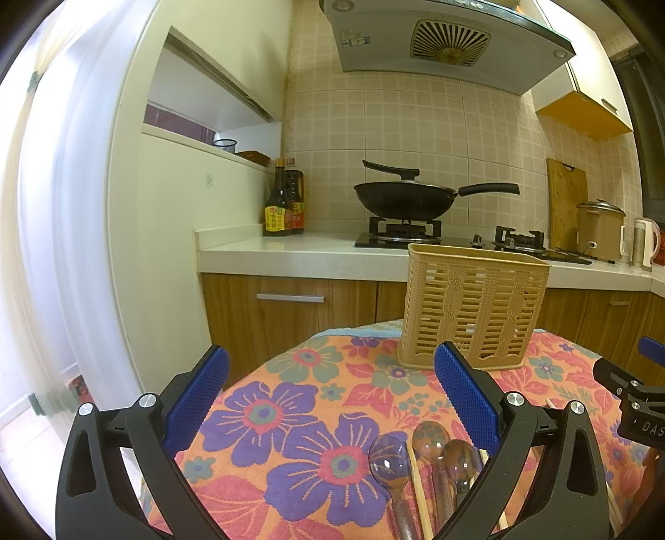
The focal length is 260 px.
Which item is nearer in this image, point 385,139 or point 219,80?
point 219,80

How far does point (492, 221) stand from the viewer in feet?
3.154

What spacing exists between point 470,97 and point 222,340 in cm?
135.6

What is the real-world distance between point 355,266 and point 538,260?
317 millimetres

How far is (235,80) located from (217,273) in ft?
1.926

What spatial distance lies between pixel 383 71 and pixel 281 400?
125.8 cm

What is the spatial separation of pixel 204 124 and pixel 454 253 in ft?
3.652

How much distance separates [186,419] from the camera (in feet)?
0.210

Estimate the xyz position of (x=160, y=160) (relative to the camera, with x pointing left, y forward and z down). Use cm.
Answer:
(32.4, 37.2, -20.9)

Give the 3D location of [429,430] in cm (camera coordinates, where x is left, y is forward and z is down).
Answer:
(-9.0, 19.1, 14.8)

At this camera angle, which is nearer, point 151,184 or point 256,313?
point 151,184

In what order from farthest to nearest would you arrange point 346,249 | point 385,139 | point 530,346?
1. point 385,139
2. point 346,249
3. point 530,346

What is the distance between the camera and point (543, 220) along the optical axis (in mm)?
907

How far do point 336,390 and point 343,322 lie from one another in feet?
0.867

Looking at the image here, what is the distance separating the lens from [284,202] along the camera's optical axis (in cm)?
83.3

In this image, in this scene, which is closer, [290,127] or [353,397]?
[353,397]

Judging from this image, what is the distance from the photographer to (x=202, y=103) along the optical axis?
2.256ft

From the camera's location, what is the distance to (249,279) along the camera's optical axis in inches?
20.68

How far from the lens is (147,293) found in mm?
373

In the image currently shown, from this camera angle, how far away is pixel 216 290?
546mm

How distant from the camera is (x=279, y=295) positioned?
0.519 m

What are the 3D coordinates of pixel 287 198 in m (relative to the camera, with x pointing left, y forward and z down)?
(0.153, 0.847, -0.245)

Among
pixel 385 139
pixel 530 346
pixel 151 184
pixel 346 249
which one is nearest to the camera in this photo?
pixel 530 346
